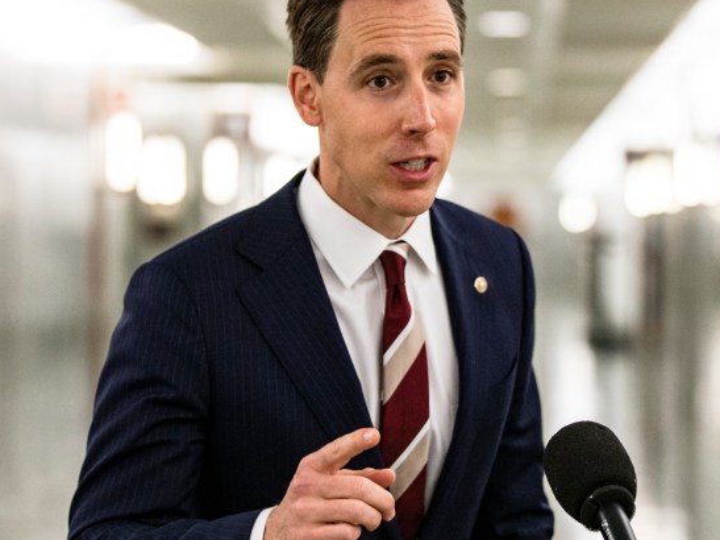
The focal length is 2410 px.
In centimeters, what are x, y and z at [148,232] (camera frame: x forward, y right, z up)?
(2520, -221, 39)

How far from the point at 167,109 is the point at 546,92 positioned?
8.88 metres

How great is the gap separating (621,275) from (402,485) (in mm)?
36607

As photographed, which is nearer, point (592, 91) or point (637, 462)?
point (637, 462)

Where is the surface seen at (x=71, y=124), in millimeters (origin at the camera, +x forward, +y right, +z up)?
(21673, -2591, 1307)

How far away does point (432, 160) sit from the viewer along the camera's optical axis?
11.4ft

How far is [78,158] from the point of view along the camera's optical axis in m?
21.9

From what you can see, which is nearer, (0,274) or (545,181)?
(0,274)

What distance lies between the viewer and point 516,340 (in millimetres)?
3898

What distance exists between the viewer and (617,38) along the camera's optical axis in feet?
78.8

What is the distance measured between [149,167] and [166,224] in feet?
2.25

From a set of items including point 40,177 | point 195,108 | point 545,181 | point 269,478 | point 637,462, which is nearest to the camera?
point 269,478

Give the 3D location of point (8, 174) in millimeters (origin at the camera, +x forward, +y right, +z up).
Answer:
(18522, -2699, 733)

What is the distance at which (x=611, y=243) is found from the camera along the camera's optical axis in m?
41.2

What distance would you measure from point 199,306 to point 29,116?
16.2 metres

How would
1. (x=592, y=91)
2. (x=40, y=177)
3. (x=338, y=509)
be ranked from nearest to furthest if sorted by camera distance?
1. (x=338, y=509)
2. (x=40, y=177)
3. (x=592, y=91)

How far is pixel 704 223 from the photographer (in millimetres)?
25799

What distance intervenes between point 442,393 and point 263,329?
0.39 metres

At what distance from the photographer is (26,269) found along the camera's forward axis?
19.4 metres

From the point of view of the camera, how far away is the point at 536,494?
400 cm

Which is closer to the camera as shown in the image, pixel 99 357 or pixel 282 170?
pixel 99 357

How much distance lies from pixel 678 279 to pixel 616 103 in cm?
736

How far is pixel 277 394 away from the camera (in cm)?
342
